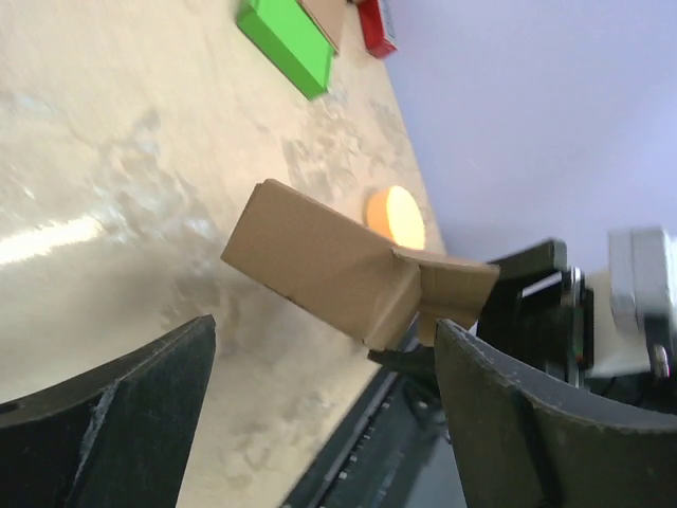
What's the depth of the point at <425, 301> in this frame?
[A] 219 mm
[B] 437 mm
A
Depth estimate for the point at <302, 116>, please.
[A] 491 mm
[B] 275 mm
A
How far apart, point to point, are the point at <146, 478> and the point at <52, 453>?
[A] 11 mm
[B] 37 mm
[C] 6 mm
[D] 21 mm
B
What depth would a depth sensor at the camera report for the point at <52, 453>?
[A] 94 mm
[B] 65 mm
B
